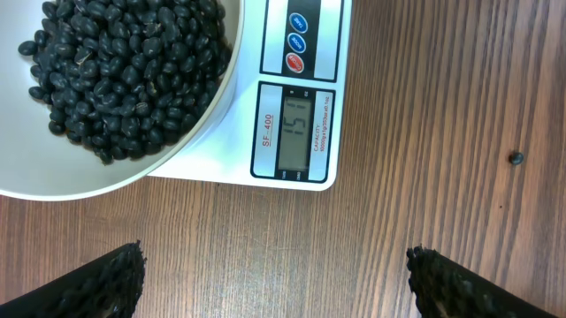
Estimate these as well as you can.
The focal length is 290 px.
left or right from the gripper to the bowl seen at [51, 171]: left
Euclidean distance to the display from fingertips: 11.7cm
the scale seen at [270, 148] fingertip range: 11.5cm
